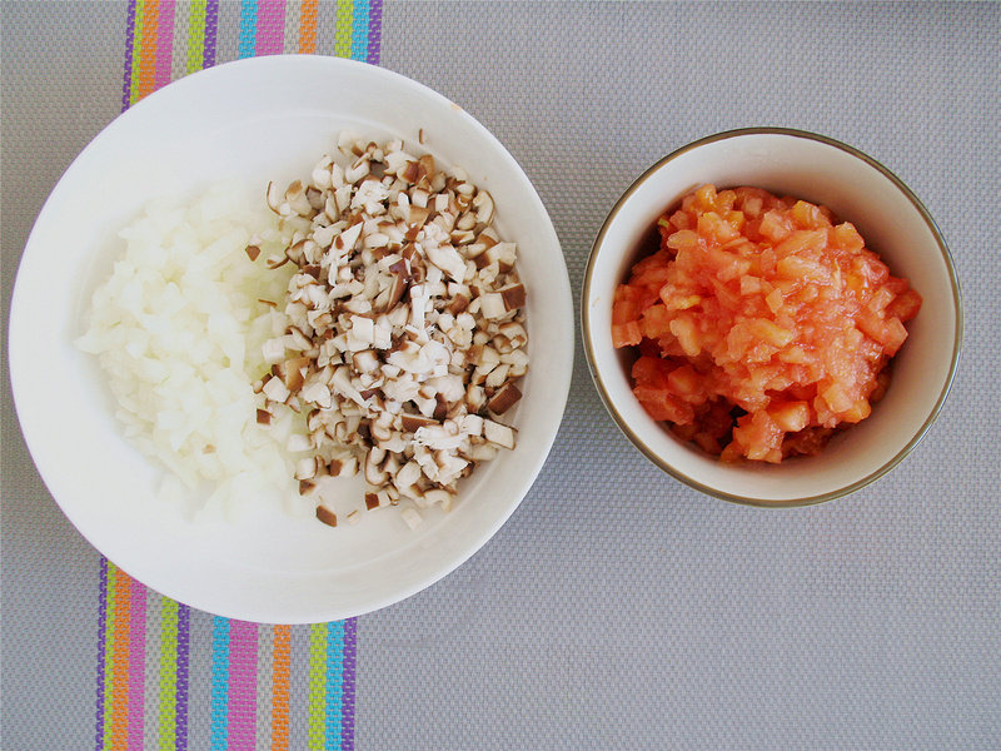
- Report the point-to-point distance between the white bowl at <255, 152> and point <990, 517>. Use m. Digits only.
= 0.283
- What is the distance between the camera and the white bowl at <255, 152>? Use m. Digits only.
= 0.342
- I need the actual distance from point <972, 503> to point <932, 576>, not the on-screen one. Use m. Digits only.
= 0.029
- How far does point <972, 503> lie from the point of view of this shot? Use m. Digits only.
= 0.354
